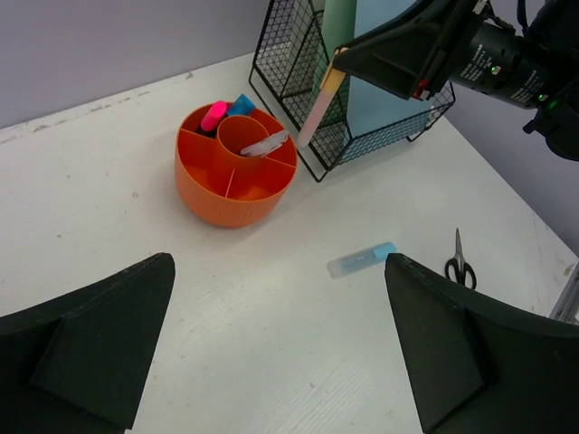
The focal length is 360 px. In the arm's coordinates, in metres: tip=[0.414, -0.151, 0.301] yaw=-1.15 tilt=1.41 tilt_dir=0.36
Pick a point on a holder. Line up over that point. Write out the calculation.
Holder: pixel (226, 180)
Where the gripper would land: (203, 361)
Error right in the picture ≈ -0.002 m
Error up in the picture ≈ 0.199 m
Picture right, in the arm's axes = (cos(yaw), sin(yaw)) = (cos(-1.15), sin(-1.15)) = (0.408, -0.913)
Picture up, in the arm's axes = (-sin(yaw), cos(yaw)) = (0.913, 0.408)
Move = error right × picture right + error up × picture up = -0.002 × (0.408, -0.913) + 0.199 × (0.913, 0.408) = (0.181, 0.083) m
Goal = tip + move = (0.414, -0.151) + (0.181, 0.083) = (0.595, -0.068) m
Length of the move = √(0.181² + 0.083²) = 0.199 m
Lined up before the move (within 0.02 m)? 0.199 ≥ 0.02, so no
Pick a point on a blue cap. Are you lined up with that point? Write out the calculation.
Blue cap: pixel (242, 106)
Where the gripper would land: (203, 361)
Error right in the picture ≈ 0.003 m
Error up in the picture ≈ 0.287 m
Picture right, in the arm's axes = (cos(yaw), sin(yaw)) = (cos(-1.15), sin(-1.15)) = (0.408, -0.913)
Picture up, in the arm's axes = (-sin(yaw), cos(yaw)) = (0.913, 0.408)
Move = error right × picture right + error up × picture up = 0.003 × (0.408, -0.913) + 0.287 × (0.913, 0.408) = (0.263, 0.114) m
Goal = tip + move = (0.414, -0.151) + (0.263, 0.114) = (0.677, -0.037) m
Length of the move = √(0.263² + 0.114²) = 0.287 m
Lined up (within 0.02 m)? 0.287 ≥ 0.02, so no
